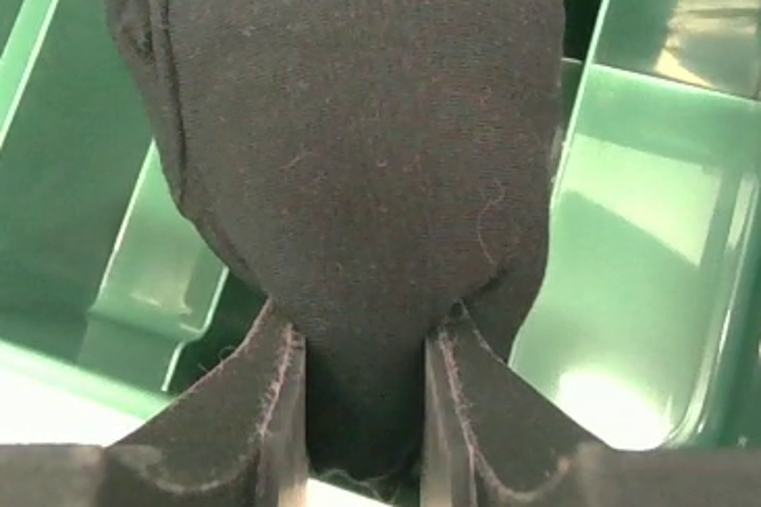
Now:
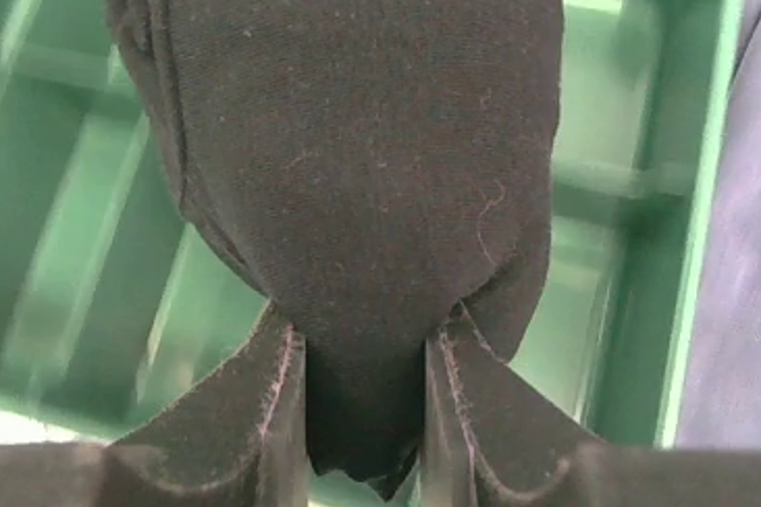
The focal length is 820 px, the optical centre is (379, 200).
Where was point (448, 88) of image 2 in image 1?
moved
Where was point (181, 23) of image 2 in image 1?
moved
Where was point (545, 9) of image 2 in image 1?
moved
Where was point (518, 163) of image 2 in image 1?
moved
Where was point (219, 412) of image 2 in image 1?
on the gripper
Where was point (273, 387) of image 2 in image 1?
on the gripper
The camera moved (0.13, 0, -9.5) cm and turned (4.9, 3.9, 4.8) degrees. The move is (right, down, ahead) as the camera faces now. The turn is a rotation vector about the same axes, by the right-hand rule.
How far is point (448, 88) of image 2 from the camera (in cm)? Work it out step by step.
In image 1: it moved, so can't triangulate
Estimated depth ≈ 11.5 cm
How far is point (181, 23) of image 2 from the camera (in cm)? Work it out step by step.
In image 1: it moved, so can't triangulate
Estimated depth ≈ 11.3 cm
